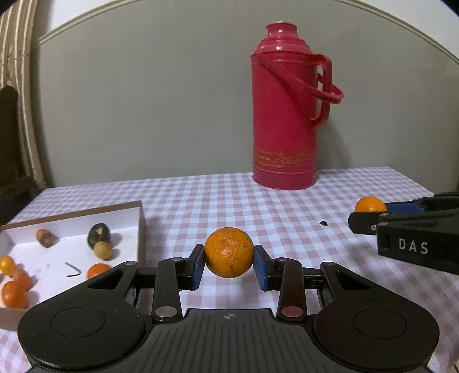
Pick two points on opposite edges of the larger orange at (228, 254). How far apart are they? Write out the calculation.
True span ≈ 3.6 cm
Endpoints: (228, 227), (228, 278)
Span in pixels = 278 - 227 = 51 px
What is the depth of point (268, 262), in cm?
11.1
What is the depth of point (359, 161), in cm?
57.6
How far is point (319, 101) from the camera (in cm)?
39.9
